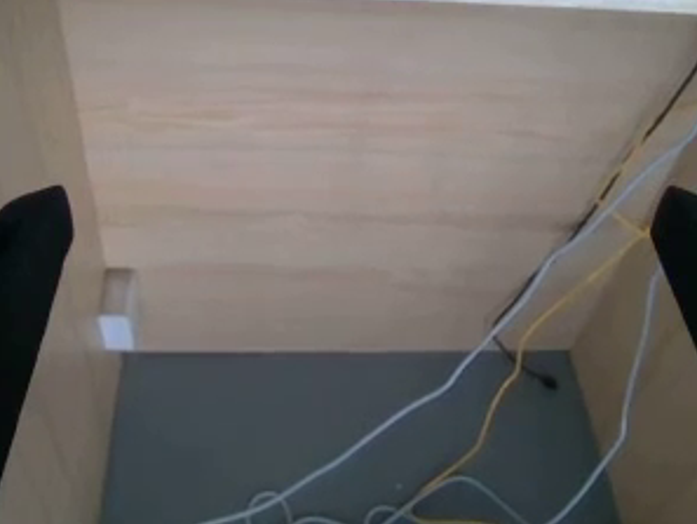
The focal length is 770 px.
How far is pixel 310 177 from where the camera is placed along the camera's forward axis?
101.7cm

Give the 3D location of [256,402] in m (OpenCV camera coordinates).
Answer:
(-0.144, 0.226, 1.245)

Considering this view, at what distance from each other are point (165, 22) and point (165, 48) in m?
0.03

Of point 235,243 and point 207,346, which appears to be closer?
point 235,243

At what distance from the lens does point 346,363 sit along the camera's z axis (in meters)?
1.30

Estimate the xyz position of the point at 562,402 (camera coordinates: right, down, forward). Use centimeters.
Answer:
(35.1, 23.1, 129.5)

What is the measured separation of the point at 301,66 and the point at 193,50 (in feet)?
0.41

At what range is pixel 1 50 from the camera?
0.61 meters

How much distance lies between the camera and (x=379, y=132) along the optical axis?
972 mm

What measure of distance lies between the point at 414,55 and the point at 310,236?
31.9cm

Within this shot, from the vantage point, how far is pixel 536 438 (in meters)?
1.25

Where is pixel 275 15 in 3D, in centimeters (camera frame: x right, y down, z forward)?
(-7.8, -26.7, 83.4)

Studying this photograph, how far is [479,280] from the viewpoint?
121.2 cm

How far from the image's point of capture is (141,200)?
1.02m

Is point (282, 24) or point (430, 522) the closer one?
point (282, 24)

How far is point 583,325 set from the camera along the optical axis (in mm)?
1300

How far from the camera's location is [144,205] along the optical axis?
102.4 centimetres

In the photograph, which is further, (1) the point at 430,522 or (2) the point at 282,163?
(1) the point at 430,522

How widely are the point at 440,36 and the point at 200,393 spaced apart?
2.253ft

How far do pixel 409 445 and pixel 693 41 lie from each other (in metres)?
0.70

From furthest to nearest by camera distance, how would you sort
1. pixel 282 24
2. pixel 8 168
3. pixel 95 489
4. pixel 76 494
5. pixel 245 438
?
pixel 245 438, pixel 95 489, pixel 76 494, pixel 282 24, pixel 8 168

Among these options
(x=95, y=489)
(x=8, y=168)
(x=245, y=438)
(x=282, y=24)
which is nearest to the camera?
(x=8, y=168)

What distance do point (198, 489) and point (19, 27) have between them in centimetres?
73.6
